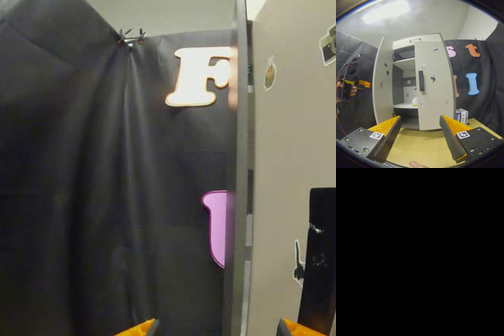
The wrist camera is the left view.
Depth of the black handle at (324, 260) from the viewer? A rough figure will do. Answer in a sentence.
Answer: The distance between the lens and the black handle at (324, 260) is 0.10 m.
How far is pixel (321, 147) from me, looking through this camera? A rough figure will do. Answer in a sentence.
Answer: Seen from the camera, pixel (321, 147) lies at a depth of 0.17 m.
Of the two, pixel (146, 87) and pixel (97, 77), which is closest to the camera? Answer in a sentence.
Answer: In the depth comparison of pixel (146, 87) and pixel (97, 77), the closer one is pixel (97, 77).
What depth would a depth sensor at the camera report for pixel (250, 83)? A rough figure will do. Answer in a sentence.
Answer: The distance between the lens and pixel (250, 83) is 0.34 m.
Quick one: pixel (63, 154) or pixel (105, 134), which is farther out from the camera? Answer in a sentence.
Answer: Out of pixel (105, 134) and pixel (63, 154), the one further from the camera is pixel (105, 134).
What depth would a depth sensor at the camera report for pixel (32, 334)? A rough figure will do. Answer in a sentence.
Answer: The depth of pixel (32, 334) is 0.38 m.
Give an estimate of the distance between the black handle at (324, 260) and pixel (32, 334). A rough figure will do. Answer in a sentence.
Answer: The 3D distance between the black handle at (324, 260) and pixel (32, 334) comes to 0.59 m.
